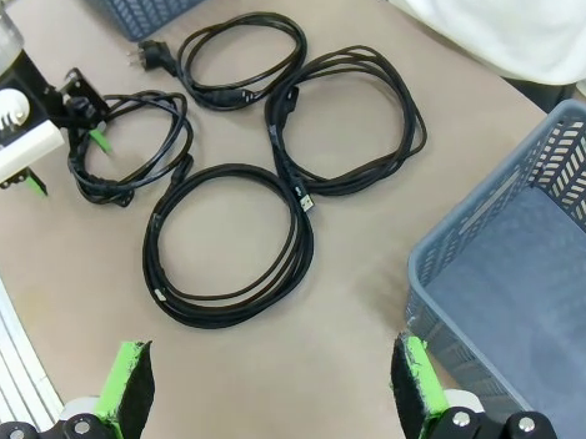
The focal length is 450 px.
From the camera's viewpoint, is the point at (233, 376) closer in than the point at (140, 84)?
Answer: Yes
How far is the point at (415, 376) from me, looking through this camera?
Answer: Roughly 11.7 centimeters from the viewpoint.
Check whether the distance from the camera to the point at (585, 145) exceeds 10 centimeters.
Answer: Yes
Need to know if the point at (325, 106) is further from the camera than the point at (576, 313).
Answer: Yes
